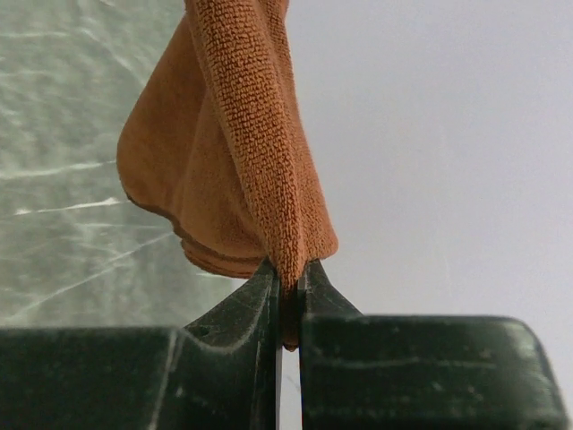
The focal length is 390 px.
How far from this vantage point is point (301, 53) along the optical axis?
475mm

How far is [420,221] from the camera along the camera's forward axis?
0.424 meters

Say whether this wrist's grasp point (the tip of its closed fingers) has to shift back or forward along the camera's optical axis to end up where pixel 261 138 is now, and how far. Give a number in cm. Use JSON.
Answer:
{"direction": "back", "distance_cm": 2.6}

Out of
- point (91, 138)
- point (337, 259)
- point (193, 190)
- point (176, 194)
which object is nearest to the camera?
point (193, 190)

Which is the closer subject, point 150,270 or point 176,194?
point 176,194

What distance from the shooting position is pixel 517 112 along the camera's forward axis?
1.196 ft

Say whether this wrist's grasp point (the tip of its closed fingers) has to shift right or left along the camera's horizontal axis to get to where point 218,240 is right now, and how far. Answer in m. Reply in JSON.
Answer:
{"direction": "left", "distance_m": 0.031}

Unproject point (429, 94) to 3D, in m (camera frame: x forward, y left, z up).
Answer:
(0.404, -0.153, 0.128)

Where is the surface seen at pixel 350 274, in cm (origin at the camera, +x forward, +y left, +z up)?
(47.4, -7.9, -7.3)

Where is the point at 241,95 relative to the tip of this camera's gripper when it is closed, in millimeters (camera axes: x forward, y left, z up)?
(-27, 18, 55)

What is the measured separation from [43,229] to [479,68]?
0.443 metres

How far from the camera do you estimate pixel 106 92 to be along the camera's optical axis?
42.8cm

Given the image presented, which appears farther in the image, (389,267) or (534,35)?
(389,267)

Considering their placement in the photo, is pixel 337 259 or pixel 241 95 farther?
pixel 337 259

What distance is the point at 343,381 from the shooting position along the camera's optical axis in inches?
1.22

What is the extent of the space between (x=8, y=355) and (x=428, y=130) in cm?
42.7

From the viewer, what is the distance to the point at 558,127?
1.151 feet

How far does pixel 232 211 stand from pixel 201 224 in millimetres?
22

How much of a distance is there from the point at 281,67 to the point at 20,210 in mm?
312

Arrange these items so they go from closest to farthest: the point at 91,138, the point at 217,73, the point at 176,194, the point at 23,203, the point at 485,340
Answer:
1. the point at 485,340
2. the point at 217,73
3. the point at 176,194
4. the point at 23,203
5. the point at 91,138

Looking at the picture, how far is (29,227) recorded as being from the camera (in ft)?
1.155

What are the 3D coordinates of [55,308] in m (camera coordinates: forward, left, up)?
(0.362, 0.208, -0.085)

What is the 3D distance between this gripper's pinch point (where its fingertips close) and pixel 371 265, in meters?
0.328

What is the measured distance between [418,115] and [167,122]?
12.15 inches

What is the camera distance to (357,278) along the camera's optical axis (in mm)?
470

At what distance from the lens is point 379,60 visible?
1.401ft

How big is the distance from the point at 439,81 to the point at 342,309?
0.381m
